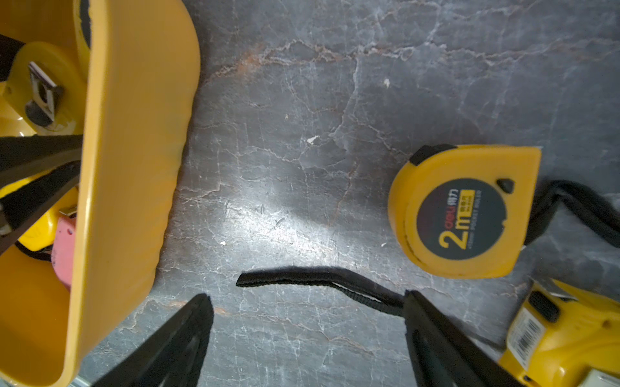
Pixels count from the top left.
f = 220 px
Query: Tell me whether the hand should shift up or down, as the wrist camera sees it, to point at the yellow tape measure at pixel (x=463, y=207).
Options: up | down
Result: up
Query: The yellow tape measure at pixel (x=463, y=207) is how far from the camera?
Options: 3.7 in | 2.5 in
Result: 3.7 in
Query: In this picture, the yellow tape measure at pixel (x=463, y=207) is left of the gripper or right?
Options: left | right
Result: right
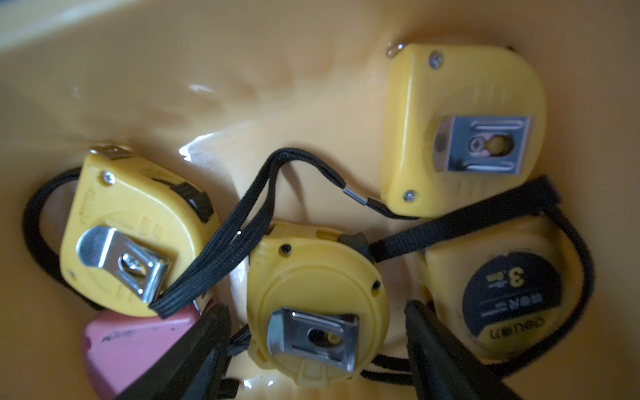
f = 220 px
Query: Tell me whether the hand should shift up or down, as the wrist camera sees it, to point at the yellow tape measure at pixel (x=311, y=270).
Options: up | down
Result: up
Query: The yellow tape measure at pixel (x=311, y=270) is how far from the camera?
Options: 13.1 in | 6.6 in | 25.9 in | 3.3 in
Result: 3.3 in
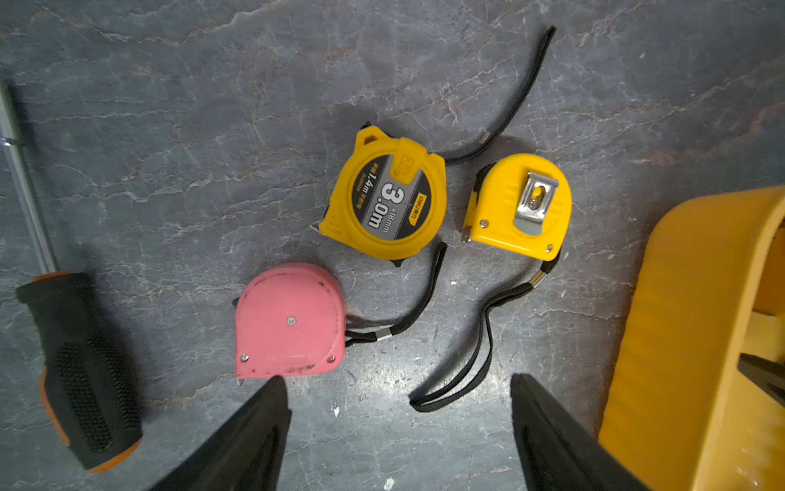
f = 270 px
Query: The pink tape measure at pixel (x=291, y=319) is how far from the camera?
Options: 5.9 in | 4.1 in
Result: 5.9 in
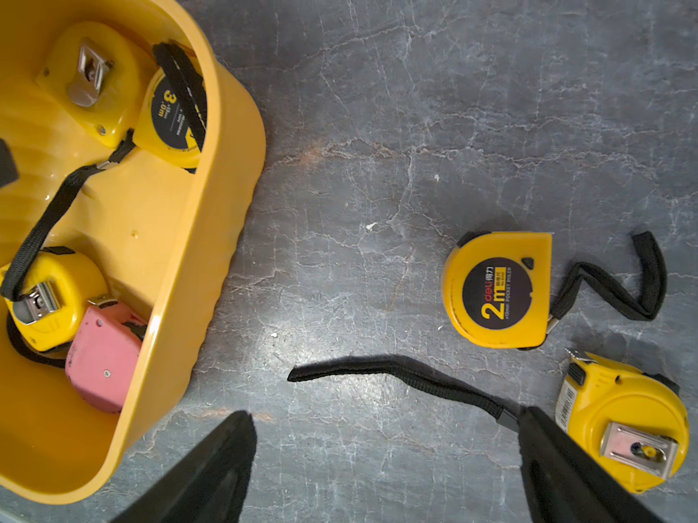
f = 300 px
Query: The loose clip-up tape measure at pixel (x=627, y=421) is how far from the camera?
Options: 6.1 in | 1.6 in | 3.1 in
Result: 6.1 in
